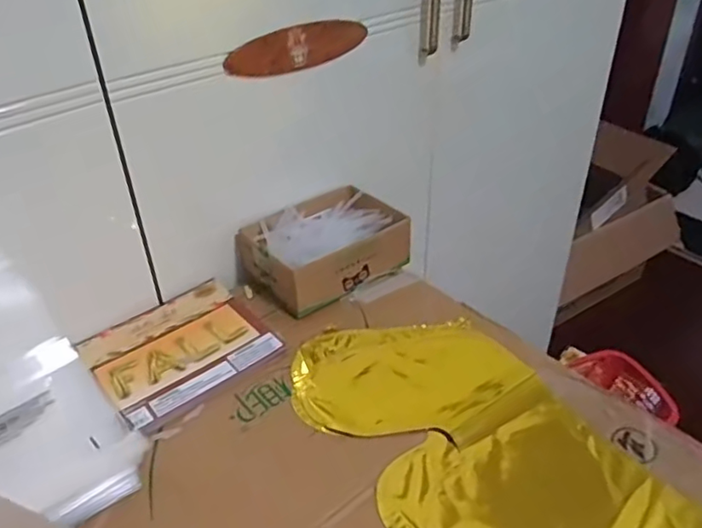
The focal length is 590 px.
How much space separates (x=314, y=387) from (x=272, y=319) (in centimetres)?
12.3

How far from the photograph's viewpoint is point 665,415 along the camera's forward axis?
0.94m

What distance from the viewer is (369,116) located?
0.91 meters

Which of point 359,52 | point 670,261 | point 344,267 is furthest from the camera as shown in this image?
point 670,261

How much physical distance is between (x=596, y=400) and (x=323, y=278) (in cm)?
31.2

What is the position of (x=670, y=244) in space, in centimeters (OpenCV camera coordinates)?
(113.4, -7.1, 216.3)

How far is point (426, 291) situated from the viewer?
2.426 ft

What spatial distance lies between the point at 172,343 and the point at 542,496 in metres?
0.41

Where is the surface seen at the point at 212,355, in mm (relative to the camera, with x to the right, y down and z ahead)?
(-153, 100, 650)

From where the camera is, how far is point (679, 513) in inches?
19.95

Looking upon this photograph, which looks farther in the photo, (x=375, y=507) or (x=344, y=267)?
(x=344, y=267)

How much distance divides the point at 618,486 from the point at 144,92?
580mm

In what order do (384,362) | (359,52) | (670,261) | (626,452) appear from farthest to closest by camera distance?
1. (670,261)
2. (359,52)
3. (384,362)
4. (626,452)

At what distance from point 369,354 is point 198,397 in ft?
0.60

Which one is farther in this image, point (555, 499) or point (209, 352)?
point (209, 352)

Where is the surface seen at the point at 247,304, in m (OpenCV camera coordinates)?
(-0.127, 0.050, 0.721)

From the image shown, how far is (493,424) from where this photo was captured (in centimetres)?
55.8

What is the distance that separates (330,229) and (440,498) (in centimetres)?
37.0

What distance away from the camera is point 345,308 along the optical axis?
0.72 meters

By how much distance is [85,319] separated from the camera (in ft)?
2.17

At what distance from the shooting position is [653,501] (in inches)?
20.11

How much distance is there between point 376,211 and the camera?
781 mm
